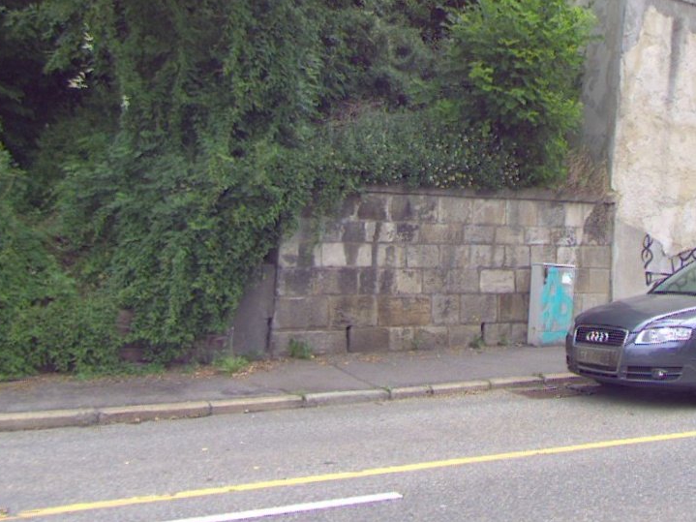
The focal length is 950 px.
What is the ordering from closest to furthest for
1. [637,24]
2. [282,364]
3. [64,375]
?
[64,375] < [282,364] < [637,24]

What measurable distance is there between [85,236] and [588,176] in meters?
6.26

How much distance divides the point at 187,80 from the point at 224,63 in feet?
1.70

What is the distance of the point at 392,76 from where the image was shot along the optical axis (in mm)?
13203

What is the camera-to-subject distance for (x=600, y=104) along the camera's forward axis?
40.6ft

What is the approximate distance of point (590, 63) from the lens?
41.2 ft

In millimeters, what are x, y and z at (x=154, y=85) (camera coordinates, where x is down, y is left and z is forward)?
(-1825, 2099, 10289)

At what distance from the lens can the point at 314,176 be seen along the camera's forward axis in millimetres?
10288

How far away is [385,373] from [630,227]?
4.85 meters

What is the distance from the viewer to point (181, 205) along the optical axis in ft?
31.9

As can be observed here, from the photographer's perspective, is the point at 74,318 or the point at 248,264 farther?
the point at 248,264

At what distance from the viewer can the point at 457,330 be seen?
11349mm

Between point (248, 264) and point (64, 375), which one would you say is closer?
point (64, 375)

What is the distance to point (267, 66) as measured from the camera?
33.7 feet

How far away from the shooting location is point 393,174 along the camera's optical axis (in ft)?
35.5

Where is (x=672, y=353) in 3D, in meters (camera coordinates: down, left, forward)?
(0.78, -2.84, 8.36)

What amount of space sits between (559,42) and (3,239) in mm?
6662

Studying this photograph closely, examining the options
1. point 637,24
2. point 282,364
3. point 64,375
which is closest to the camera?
point 64,375

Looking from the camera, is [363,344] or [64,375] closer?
[64,375]

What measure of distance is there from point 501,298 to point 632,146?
2841 mm

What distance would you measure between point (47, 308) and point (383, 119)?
426 centimetres

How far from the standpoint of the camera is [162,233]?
9.68 meters

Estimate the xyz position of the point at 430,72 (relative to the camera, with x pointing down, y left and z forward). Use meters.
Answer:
(-2.61, -1.18, 13.60)
